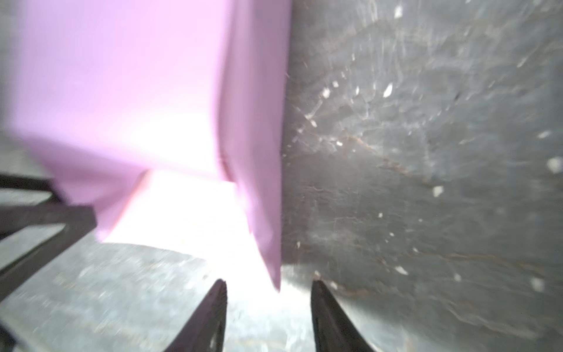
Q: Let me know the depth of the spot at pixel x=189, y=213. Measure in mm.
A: 161mm.
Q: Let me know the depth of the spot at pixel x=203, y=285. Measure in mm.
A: 155mm.
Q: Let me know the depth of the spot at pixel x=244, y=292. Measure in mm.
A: 145mm.
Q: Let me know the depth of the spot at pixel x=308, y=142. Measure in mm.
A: 135mm.
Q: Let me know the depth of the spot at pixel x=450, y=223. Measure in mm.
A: 110mm.
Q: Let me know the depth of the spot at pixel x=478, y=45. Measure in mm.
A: 110mm.
